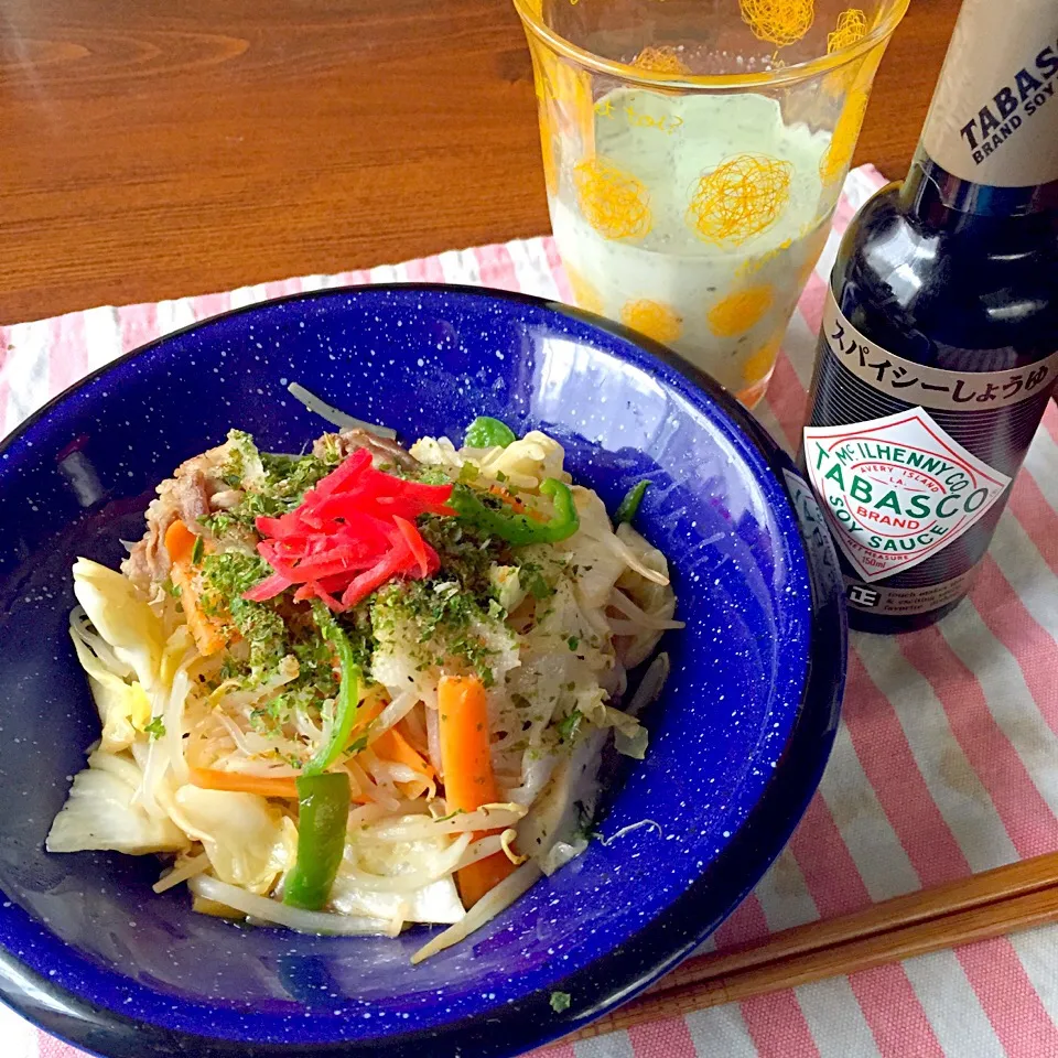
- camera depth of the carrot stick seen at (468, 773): 34.2cm
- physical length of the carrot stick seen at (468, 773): 4.9cm
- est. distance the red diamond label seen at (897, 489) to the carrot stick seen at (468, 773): 12.0cm
